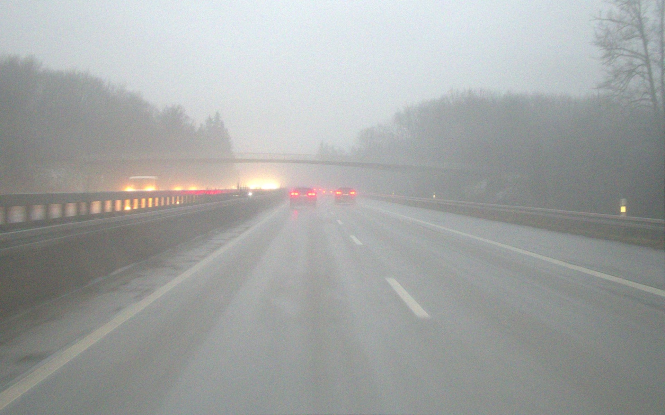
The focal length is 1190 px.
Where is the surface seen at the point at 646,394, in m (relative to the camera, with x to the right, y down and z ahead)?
(2.37, 1.42, 8.87)

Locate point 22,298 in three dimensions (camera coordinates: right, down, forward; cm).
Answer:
(-346, 106, 1334)

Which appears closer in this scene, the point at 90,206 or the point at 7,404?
the point at 7,404

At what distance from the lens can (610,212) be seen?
36748 mm

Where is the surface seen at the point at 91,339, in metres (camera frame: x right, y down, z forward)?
(-2.26, 1.28, 11.25)

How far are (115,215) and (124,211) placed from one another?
1.21 meters

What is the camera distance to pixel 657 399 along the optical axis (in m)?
8.69

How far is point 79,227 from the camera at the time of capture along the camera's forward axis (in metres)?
21.7

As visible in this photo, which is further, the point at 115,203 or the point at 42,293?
the point at 115,203

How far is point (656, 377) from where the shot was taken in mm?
9749

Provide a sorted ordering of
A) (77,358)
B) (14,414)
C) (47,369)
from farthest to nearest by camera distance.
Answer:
(77,358)
(47,369)
(14,414)

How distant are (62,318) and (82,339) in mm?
2062

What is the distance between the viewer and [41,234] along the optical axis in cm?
1817

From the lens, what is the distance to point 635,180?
3666cm

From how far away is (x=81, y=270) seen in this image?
15.8 m

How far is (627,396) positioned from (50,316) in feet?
22.6

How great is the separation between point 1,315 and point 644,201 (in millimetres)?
28224

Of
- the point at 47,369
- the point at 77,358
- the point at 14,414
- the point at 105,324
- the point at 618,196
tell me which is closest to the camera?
the point at 14,414

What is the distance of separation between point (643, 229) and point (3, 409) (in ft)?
101

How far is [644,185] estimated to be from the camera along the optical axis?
3664 centimetres

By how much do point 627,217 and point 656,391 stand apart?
28588mm

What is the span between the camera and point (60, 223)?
2017 cm

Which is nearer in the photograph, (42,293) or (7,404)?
(7,404)
